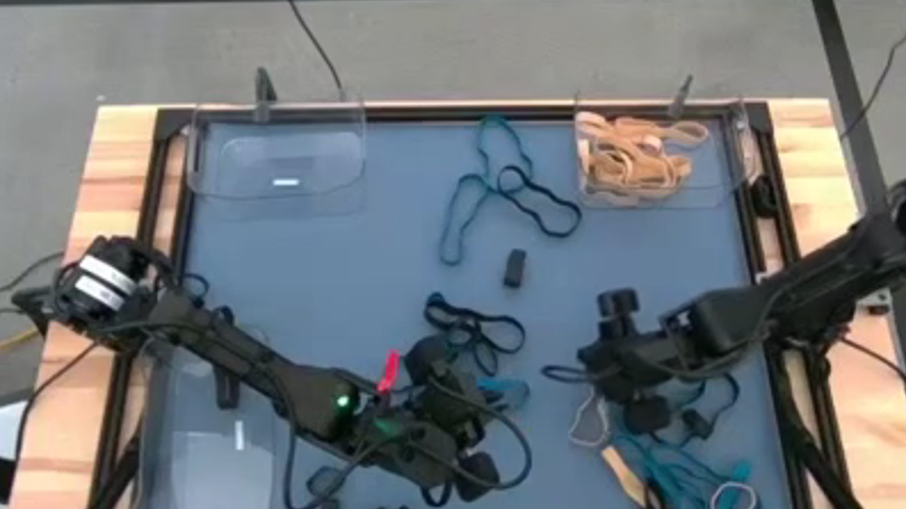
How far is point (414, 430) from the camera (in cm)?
70.4
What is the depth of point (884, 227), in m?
0.684
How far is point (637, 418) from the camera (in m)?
0.916
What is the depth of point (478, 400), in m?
0.781
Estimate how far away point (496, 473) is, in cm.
79.3
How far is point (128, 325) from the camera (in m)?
0.654
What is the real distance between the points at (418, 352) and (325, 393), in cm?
15.8
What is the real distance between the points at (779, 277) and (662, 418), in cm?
27.4
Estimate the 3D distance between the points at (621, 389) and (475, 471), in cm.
18.6
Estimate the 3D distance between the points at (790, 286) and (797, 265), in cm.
2.2
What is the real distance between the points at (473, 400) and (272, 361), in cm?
21.5
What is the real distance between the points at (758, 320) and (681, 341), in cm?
8.9
